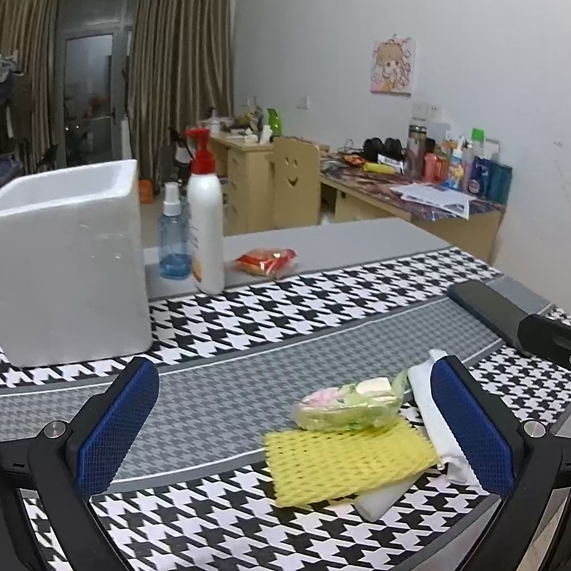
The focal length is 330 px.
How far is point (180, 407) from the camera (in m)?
0.245
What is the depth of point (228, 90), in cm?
341.4
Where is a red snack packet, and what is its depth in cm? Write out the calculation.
Pixel: (259, 262)
Endpoints: (235, 262), (292, 263)
Size in pixels = sqrt((292 - 235)^2 + (263 - 262)^2) = 57 px
Actual size ≈ 7.9 cm
Distance from the camera = focal length * actual size / size in pixels = 330 * 7.9 / 57 = 45.7 cm
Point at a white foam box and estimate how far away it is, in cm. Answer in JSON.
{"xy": [54, 245], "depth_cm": 21.5}
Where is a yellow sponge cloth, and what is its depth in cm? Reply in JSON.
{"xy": [313, 466], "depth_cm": 18.9}
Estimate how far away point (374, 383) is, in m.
0.239
